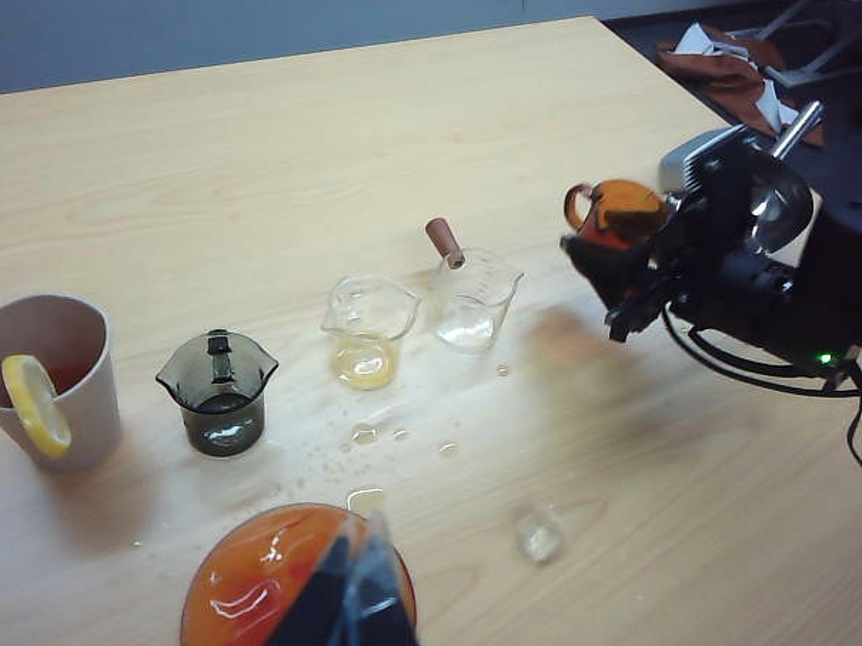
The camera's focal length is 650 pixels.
Does the TCP fall short of the lemon slice after 120 mm along its heading? Answer: Yes.
How much do the fingers need to go left or right to get in line with the lemon slice? Answer in a sentence. Answer: Measured sideways from the fingers, the position of the lemon slice is 172 mm to the left.
